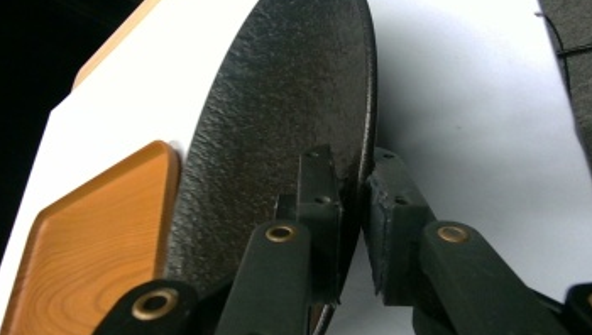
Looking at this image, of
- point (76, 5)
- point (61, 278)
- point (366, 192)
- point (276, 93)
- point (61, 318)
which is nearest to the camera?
point (366, 192)

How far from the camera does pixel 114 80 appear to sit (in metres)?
0.504

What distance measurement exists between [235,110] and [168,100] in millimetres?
173

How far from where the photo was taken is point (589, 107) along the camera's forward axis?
65.2 centimetres

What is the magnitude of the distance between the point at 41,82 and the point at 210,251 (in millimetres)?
1505

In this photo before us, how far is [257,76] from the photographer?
20.2cm

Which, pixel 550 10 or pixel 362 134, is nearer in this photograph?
pixel 362 134

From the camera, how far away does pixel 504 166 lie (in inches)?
5.08

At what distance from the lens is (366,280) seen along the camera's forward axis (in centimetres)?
15.6

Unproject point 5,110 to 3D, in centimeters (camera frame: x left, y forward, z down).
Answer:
(96.4, 126.3, -19.0)

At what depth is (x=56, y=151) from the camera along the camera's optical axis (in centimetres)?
61.2

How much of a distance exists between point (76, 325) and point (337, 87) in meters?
0.351

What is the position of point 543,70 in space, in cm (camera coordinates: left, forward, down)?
(-9.1, 12.8, -3.6)

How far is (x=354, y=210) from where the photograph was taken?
89 mm

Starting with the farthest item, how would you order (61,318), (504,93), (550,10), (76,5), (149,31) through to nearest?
(76,5) → (550,10) → (149,31) → (61,318) → (504,93)

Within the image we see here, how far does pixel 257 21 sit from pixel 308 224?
16.2 centimetres

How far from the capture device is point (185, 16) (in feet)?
1.268

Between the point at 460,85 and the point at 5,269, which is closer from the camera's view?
the point at 460,85

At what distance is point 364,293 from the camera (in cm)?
15.4

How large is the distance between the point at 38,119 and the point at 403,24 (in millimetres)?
1503

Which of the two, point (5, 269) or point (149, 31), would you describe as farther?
point (5, 269)

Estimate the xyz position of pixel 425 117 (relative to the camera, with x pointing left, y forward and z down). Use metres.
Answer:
(-0.056, 0.157, -0.022)

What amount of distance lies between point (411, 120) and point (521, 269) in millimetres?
73
